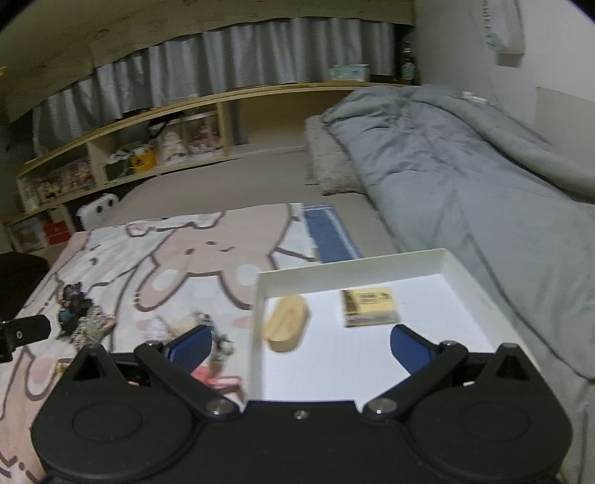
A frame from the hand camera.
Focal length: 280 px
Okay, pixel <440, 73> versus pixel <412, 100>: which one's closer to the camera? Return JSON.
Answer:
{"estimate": "pixel <412, 100>"}
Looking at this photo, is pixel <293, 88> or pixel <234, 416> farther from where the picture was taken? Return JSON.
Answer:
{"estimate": "pixel <293, 88>"}
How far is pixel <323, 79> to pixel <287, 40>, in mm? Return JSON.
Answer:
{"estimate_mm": 289}
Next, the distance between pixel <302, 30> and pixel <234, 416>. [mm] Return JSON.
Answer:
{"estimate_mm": 1554}
